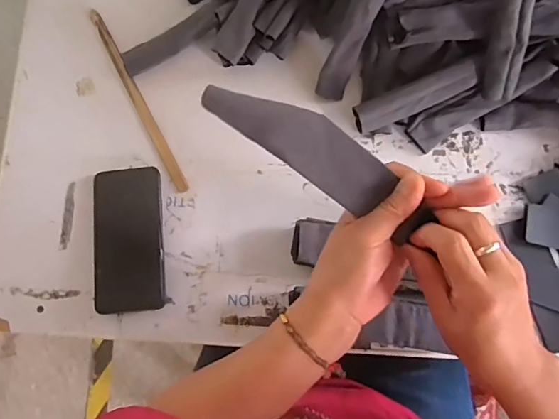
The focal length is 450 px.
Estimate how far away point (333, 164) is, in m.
0.335
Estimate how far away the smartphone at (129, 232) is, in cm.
52.6
